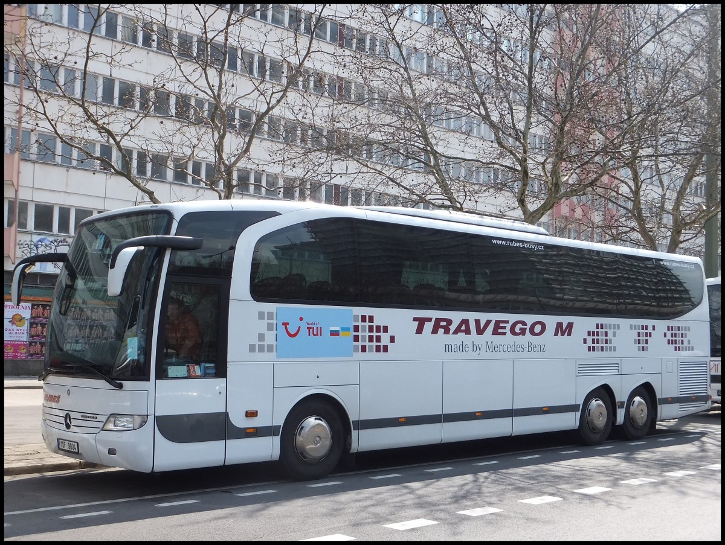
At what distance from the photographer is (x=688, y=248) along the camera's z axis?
3497 cm

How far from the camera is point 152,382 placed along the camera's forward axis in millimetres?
9055

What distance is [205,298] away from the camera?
966cm

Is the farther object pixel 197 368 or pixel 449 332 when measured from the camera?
pixel 449 332

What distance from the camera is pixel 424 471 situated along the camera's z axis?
11.3m

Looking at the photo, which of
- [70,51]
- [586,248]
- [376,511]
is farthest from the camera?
[70,51]

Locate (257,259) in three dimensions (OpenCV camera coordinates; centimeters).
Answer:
(-124, -16, 1010)

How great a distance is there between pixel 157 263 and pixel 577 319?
7.91 meters

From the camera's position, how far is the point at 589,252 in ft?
49.1

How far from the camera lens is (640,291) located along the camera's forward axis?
15.9 meters

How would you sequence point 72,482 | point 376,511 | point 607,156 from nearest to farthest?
point 376,511, point 72,482, point 607,156

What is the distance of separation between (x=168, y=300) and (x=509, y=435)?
6.30m

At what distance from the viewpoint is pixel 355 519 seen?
7871 millimetres

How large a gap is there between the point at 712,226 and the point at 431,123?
969 centimetres

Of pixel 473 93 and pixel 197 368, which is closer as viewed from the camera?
pixel 197 368

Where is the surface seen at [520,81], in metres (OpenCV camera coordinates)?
(3.69, -4.45, 19.94)

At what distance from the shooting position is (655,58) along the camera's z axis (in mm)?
22844

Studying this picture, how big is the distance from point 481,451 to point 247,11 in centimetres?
841

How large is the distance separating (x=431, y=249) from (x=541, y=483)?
3.65 m

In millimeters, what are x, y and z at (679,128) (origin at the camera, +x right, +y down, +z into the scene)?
(7449, -3388, 20047)

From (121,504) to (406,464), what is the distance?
4.61 meters

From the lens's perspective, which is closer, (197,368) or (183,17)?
(197,368)

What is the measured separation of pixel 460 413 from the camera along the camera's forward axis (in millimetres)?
12422
